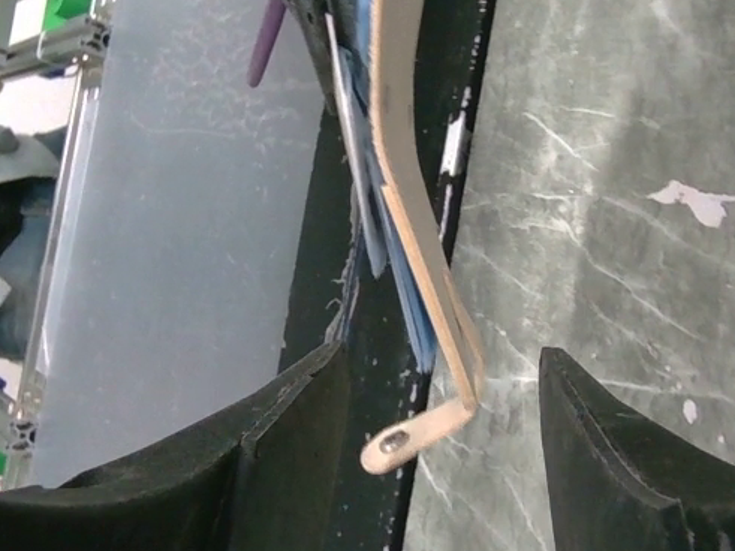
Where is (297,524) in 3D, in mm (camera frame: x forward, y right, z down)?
(107, -11, 40)

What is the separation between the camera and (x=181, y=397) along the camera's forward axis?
0.509 metres

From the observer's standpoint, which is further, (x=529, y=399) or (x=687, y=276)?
(x=529, y=399)

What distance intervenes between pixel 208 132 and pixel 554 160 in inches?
12.64

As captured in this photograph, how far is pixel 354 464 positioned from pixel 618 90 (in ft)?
0.790

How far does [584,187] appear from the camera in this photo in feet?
0.932

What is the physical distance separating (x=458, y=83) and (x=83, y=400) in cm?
47.7

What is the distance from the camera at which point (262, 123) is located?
1.569 ft

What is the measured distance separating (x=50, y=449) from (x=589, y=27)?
0.634m

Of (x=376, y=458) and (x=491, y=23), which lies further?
(x=491, y=23)

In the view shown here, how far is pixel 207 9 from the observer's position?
0.566 metres

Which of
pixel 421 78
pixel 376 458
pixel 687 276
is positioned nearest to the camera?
pixel 376 458

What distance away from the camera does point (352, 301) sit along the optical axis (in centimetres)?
38.4

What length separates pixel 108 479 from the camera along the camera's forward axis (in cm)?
7.8

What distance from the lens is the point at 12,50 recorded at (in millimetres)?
882

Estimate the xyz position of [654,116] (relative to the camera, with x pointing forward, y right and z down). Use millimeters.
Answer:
(263, 122, -68)

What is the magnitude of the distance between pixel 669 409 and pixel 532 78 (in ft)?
0.561

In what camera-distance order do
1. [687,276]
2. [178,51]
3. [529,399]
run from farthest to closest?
[178,51], [529,399], [687,276]

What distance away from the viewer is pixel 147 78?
63.3 cm

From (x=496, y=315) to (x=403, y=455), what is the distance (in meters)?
0.126

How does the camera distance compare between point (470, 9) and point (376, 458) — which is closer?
point (376, 458)

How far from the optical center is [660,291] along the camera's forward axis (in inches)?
9.89

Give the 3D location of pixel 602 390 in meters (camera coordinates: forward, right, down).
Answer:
(0.108, 0.041, 0.020)
